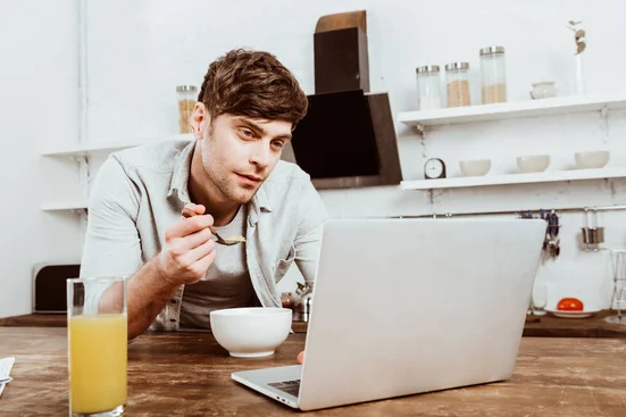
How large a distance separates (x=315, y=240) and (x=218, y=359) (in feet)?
2.54

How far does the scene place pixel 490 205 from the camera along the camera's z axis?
126 inches

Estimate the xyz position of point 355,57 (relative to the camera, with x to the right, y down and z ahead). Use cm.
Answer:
(21, -76, 322)

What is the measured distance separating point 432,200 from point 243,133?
6.17 ft

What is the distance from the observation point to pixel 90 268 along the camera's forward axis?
154 centimetres

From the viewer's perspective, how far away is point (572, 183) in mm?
3056

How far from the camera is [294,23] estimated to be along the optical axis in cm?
359

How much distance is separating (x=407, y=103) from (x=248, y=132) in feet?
6.42

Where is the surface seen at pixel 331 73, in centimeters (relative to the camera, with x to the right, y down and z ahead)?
(9, -69, 327)

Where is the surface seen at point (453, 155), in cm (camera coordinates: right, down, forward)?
(72, -27, 328)

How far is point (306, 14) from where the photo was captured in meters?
3.58

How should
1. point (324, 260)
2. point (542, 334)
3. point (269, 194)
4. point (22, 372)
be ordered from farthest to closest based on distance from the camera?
1. point (542, 334)
2. point (269, 194)
3. point (22, 372)
4. point (324, 260)

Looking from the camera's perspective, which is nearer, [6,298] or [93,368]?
[93,368]

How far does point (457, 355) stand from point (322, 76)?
8.33 feet

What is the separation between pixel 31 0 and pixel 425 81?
2.33 metres

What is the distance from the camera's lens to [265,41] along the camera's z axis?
364 cm

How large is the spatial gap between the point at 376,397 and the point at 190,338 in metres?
0.72

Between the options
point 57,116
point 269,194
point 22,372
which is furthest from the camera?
point 57,116

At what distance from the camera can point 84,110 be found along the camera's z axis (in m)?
4.06

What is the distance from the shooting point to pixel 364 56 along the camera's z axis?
3.31 m

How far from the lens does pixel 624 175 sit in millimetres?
2750

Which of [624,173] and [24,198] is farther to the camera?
[24,198]

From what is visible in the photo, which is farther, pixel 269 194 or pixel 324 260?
pixel 269 194
